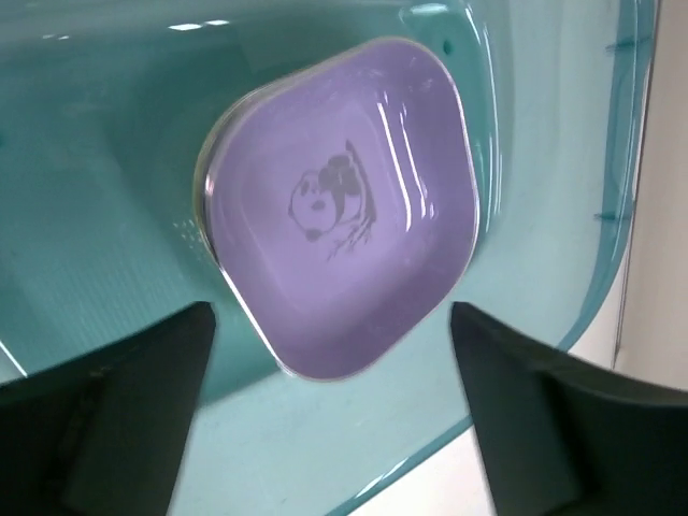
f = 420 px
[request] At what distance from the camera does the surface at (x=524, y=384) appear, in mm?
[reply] 88 millimetres
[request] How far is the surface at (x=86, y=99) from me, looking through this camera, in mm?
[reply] 169 millimetres
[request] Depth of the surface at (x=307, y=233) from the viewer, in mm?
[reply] 215 millimetres
